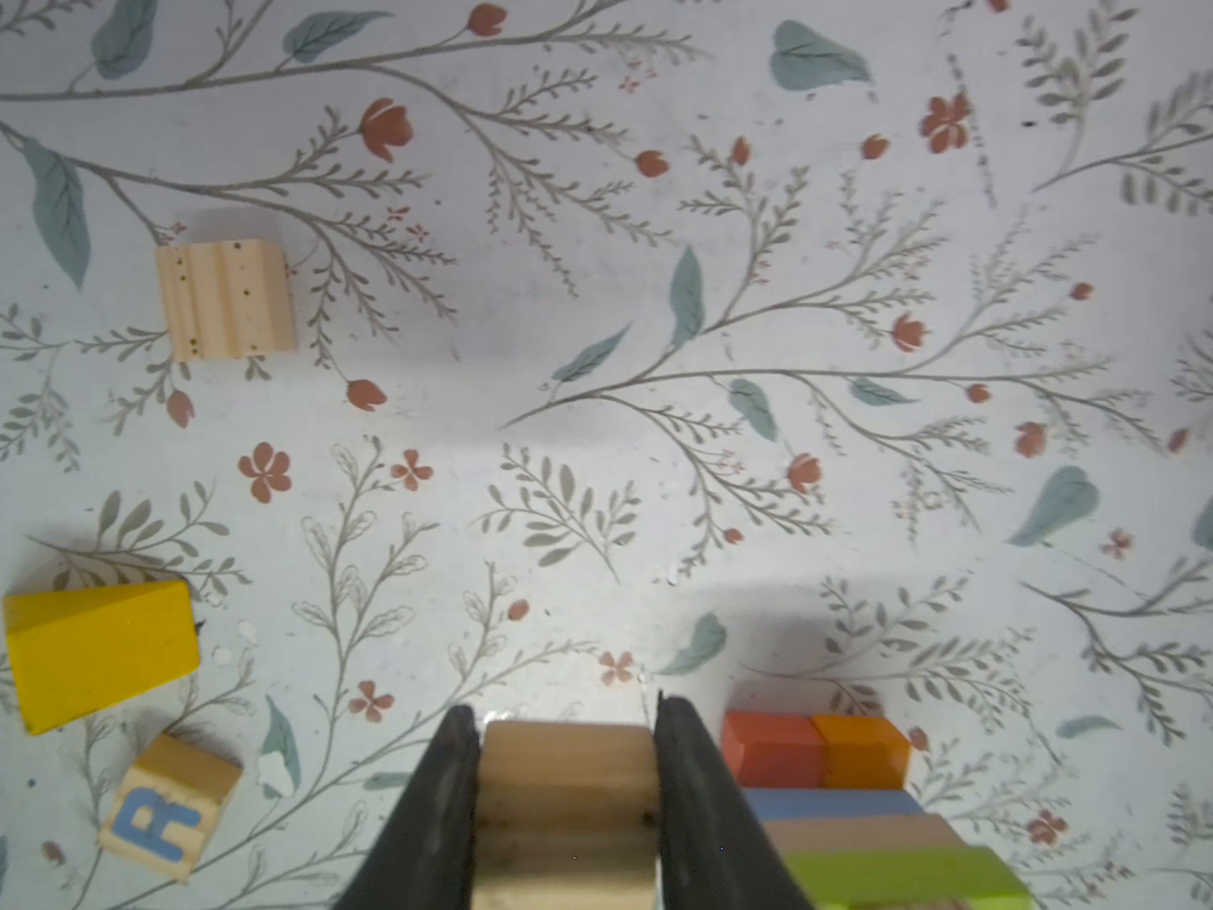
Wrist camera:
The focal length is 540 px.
Input: Determine the distance from the orange block located at [864, 746] to the plain wood cube located at [222, 280]. Report lengths in cm.
Output: 23.7
Input: The orange block located at [864, 746], length end to end? Report lengths in cm.
Output: 2.8
